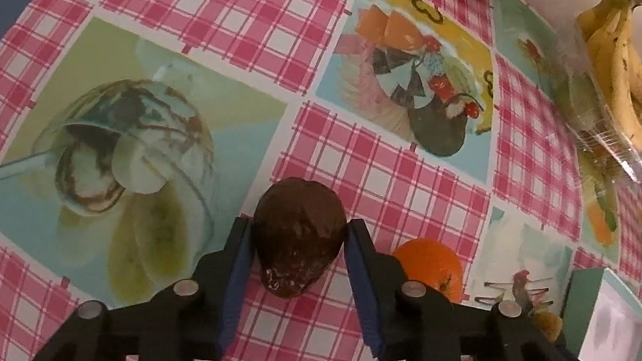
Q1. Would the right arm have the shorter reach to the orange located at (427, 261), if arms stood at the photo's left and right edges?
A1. yes

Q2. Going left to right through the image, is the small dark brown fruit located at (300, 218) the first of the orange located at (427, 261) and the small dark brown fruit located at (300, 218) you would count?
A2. yes

